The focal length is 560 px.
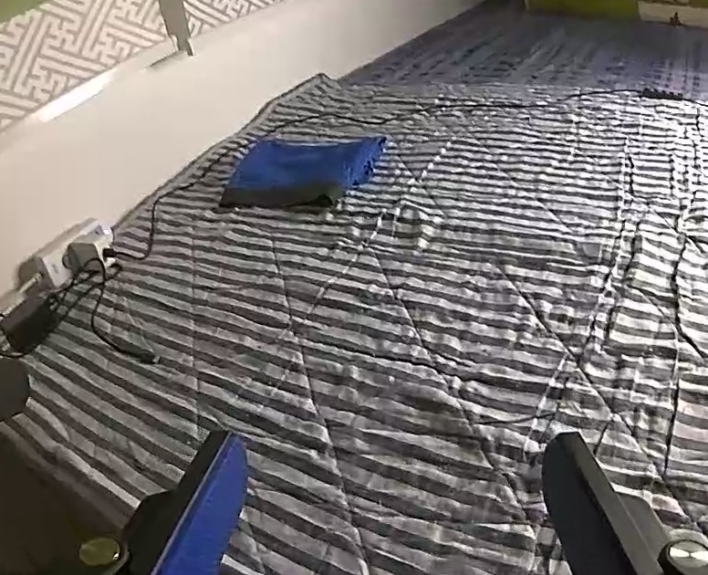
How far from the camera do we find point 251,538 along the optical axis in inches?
14.10

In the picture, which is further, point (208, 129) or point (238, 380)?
point (208, 129)

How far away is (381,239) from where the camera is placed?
2.039ft

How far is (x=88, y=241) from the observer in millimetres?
709

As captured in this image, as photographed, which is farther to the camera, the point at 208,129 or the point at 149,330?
the point at 208,129

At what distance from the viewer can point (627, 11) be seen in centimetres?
126.9

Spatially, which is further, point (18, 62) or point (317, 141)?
point (317, 141)

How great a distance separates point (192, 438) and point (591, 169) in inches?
21.60

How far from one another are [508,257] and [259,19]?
2.149ft

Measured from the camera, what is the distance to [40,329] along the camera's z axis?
625mm

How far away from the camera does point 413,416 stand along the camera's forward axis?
1.369 feet

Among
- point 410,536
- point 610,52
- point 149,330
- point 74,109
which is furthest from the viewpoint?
point 610,52

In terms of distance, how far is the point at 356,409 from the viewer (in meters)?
0.437

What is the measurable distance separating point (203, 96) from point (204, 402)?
24.85 inches

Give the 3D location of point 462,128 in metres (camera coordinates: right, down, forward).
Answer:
(0.162, -0.241, 0.819)

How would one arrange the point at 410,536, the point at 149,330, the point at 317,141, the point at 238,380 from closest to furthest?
the point at 410,536, the point at 238,380, the point at 149,330, the point at 317,141

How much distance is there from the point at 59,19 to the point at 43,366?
454 mm

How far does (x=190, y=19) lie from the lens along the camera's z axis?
2.572ft

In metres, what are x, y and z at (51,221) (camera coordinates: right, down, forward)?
(-0.440, -0.096, 0.731)

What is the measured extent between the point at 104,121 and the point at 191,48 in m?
0.174

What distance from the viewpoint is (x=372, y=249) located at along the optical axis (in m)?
0.611

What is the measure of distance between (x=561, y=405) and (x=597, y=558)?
1.068ft

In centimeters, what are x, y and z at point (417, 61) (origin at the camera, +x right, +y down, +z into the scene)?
(13.8, -51.2, 120.1)
